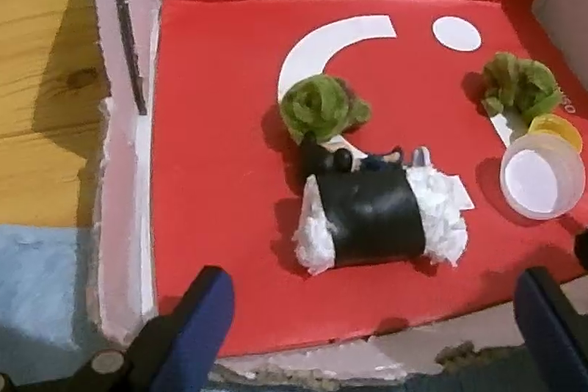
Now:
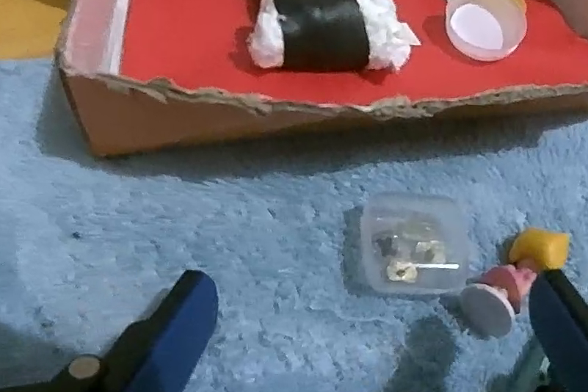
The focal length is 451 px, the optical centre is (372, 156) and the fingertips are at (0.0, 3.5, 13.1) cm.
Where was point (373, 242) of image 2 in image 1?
out of view
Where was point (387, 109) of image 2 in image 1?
[450, 362]
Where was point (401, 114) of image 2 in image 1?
[463, 366]
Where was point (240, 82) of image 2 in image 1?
[287, 288]
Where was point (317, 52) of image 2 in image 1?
[369, 254]
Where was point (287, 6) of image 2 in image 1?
[335, 206]
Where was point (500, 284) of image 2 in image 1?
out of view
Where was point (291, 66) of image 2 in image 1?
[340, 265]
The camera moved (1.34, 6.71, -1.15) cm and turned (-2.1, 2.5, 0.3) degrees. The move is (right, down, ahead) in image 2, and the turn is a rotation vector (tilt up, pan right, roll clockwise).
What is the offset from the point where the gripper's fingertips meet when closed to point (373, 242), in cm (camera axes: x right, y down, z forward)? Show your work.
In image 1: out of view, so can't triangulate
Depth by eye ≈ 14.6 cm
Right of the camera = (x - centre x) * depth / focal length = (373 - 372) * 14.6 / 451 = 0.0 cm
Down from the camera = (y - centre y) * depth / focal length = (242 - 156) * 14.6 / 451 = 2.8 cm
From the fingertips = (right, down, depth) - fingertips = (0.0, 2.8, 14.6) - (0.0, 3.5, 13.1) = (0.0, -0.7, 1.5) cm
If I closed now, would that point be between the fingertips? no
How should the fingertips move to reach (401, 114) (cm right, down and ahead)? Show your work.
In image 1: (463, 366)
Lens distortion: large, but it has little effect on this depth
Corrected for the turn = (463, 366) rotated by (2.1, -2.5, -0.3) degrees = (442, 344)
Shift in y = 344 - 114 = 230 px
Pixels from centre = 344 - 156 = 188 px
Depth = (focal length * move down - pixels from centre * move ahead) / shift = (451 * 6.71 - 188 * (-1.15)) / 230 = (3026.21 - (-216.2)) / 230 = 3242.41 / 230 = 14.1 cm
Right of the camera = (x - centre x) * depth / focal length = (401 - 372) * 14.1 / 451 = 0.9 cm
Down from the camera = (y - centre y) * depth / focal length = (114 - 156) * 14.1 / 451 = -1.3 cm
From the fingertips = (right, down, depth) - fingertips = (0.9, -1.3, 14.1) - (0.0, 3.5, 13.1) = (0.9, -4.8, 1.0) cm
If I closed now, would that point be between the fingertips? no
